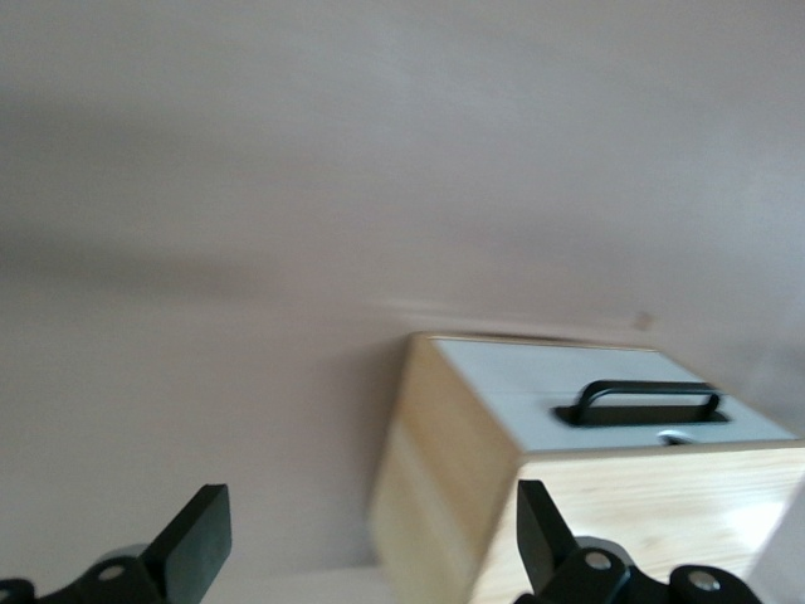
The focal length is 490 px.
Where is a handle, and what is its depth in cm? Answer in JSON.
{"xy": [580, 414], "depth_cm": 39.0}
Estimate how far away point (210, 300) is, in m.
0.416
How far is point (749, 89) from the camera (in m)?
0.514
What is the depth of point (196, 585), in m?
0.127
